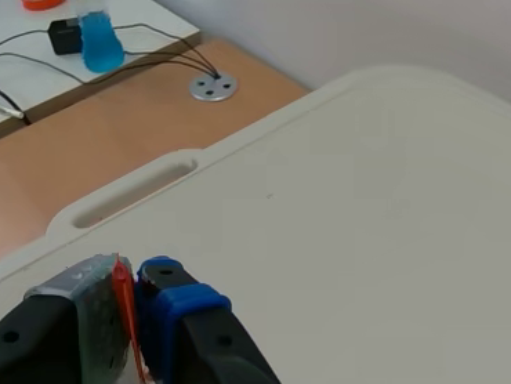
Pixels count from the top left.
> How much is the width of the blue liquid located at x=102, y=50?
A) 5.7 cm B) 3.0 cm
A) 5.7 cm
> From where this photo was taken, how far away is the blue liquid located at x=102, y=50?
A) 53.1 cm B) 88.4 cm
B) 88.4 cm
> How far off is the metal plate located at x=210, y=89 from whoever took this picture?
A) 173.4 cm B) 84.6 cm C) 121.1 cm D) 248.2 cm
B) 84.6 cm
